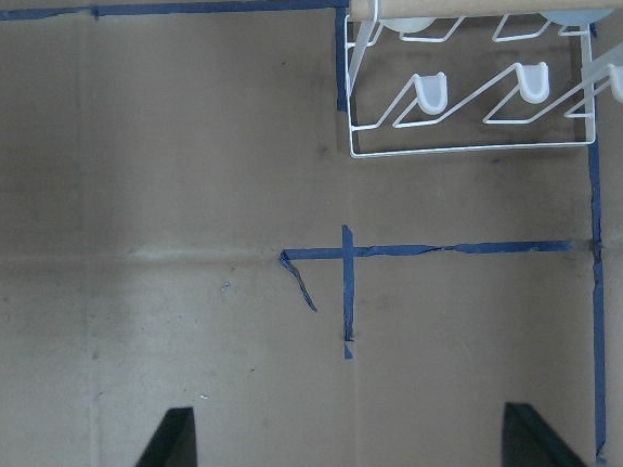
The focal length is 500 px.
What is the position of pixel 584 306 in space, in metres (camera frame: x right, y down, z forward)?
(0.261, 0.069, 0.482)

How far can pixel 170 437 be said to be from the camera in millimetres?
126

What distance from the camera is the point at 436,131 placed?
48.1 cm

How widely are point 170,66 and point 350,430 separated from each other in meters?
0.387

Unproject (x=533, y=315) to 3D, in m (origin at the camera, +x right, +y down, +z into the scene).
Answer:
(0.212, 0.079, 0.482)

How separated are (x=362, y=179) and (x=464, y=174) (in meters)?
0.097

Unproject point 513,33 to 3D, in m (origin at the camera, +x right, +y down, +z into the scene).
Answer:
(0.192, -0.191, 0.480)

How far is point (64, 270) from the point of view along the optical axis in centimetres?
47.9

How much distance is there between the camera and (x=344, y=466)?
48.0 cm

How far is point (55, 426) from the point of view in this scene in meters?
0.479

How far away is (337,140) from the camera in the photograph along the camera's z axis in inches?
18.93

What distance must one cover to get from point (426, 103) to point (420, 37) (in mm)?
197

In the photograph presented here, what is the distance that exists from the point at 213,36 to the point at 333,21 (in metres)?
0.114

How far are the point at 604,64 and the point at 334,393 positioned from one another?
36.9 cm

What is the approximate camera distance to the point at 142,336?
1.573 feet

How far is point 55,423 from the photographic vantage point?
0.479 meters

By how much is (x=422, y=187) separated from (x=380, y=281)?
0.097 m

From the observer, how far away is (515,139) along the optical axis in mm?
481
